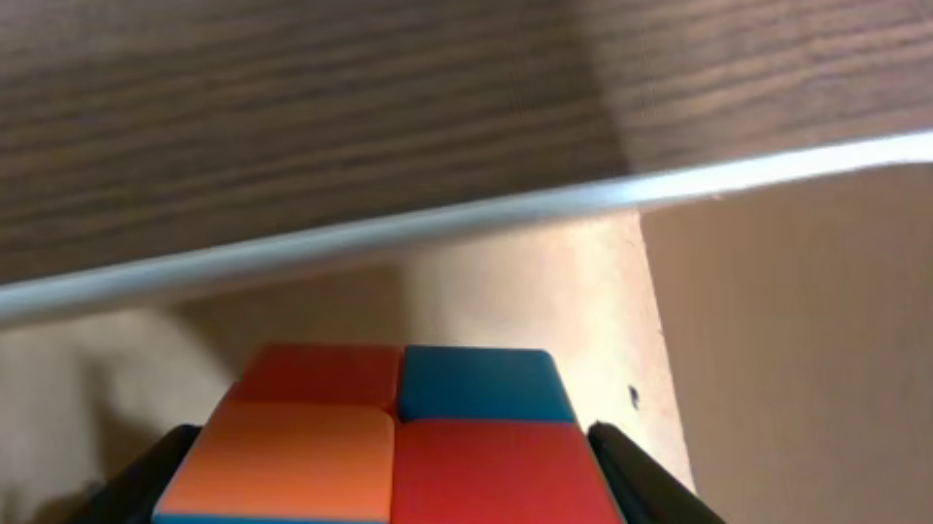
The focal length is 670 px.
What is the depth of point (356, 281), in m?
0.170
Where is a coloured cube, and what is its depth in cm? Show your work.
Position in the image: (465, 382)
Edges: (403, 383), (562, 385)
Size in the image = sqrt((562 - 403)^2 + (385 - 383)^2) = 159 px
Physical size: about 2.4 cm
Distance = focal length * physical size / size in the image = 670 * 2.4 / 159 = 10.1 cm
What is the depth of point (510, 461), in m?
0.079
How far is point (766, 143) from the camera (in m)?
0.190
